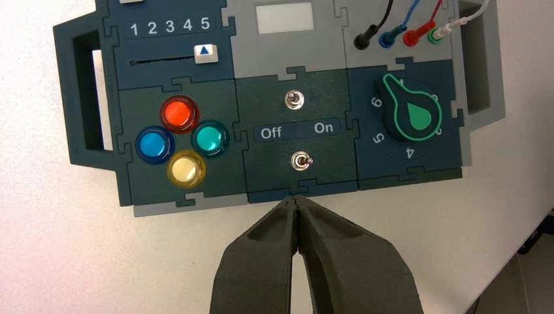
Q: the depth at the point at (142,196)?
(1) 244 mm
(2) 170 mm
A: (1)
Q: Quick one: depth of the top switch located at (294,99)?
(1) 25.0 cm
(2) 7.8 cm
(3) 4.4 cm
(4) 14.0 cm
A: (1)
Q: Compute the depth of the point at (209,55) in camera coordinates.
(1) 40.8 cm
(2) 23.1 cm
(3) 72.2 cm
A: (2)
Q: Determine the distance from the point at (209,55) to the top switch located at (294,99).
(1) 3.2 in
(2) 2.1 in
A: (1)
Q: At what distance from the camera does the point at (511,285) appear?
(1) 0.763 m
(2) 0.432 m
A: (2)
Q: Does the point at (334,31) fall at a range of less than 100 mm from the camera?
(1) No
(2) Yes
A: (1)
